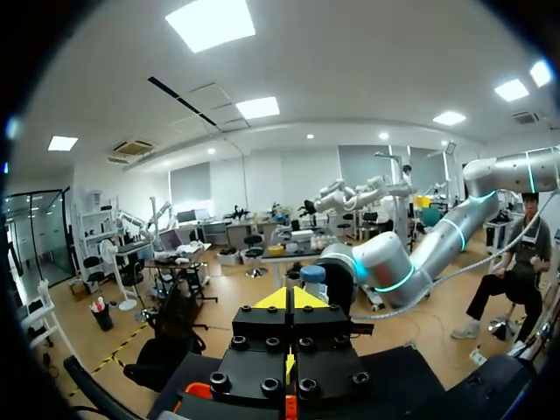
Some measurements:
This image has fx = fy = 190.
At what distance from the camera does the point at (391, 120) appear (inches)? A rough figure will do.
119in

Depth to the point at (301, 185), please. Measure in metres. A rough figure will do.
4.86m

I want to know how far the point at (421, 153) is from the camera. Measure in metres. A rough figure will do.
4.53m

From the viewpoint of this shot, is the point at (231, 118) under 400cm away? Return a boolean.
true

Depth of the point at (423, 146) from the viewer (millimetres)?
4343mm

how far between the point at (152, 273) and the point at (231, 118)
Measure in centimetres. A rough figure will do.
316cm

